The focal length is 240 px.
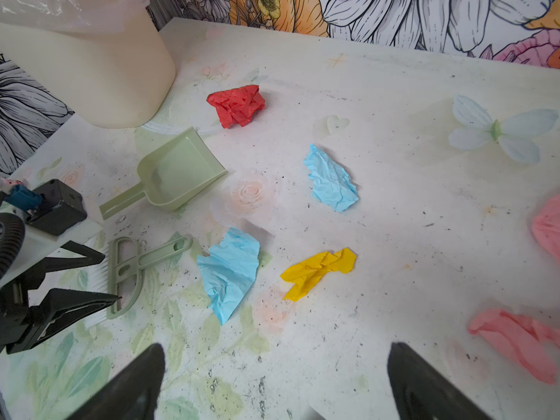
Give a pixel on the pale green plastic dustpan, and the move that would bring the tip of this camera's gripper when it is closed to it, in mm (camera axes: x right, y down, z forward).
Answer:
[180,174], offset (-158, -107, 288)

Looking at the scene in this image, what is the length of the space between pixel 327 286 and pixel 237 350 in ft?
0.38

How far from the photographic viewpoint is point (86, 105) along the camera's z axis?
43.1 centimetres

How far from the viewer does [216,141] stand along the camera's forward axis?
1.310 feet

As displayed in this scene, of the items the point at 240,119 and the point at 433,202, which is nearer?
the point at 433,202

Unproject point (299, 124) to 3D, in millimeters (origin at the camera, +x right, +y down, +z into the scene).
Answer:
(29, -122, 370)

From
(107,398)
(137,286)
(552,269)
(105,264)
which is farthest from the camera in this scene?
(105,264)

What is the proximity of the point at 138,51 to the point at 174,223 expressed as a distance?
0.962 ft

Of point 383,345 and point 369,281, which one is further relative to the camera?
point 369,281

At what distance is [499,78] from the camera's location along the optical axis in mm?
320

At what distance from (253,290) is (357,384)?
0.13 m

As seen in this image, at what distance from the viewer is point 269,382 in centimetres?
22.4

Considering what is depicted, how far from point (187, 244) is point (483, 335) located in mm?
327

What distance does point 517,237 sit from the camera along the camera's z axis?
23.2 cm

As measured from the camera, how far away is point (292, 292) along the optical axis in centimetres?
25.5

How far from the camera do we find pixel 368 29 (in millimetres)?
418

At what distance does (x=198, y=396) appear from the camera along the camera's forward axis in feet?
0.76

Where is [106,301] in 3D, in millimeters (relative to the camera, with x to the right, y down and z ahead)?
(-199, 99, 262)
